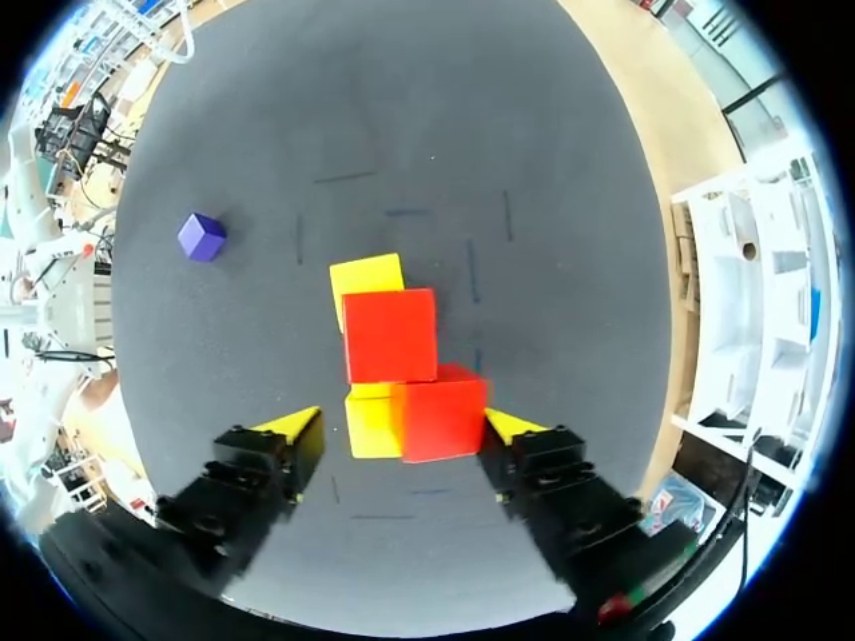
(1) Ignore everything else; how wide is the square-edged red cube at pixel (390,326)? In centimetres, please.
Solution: 3
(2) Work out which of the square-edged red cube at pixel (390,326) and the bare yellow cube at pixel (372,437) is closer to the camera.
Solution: square-edged red cube
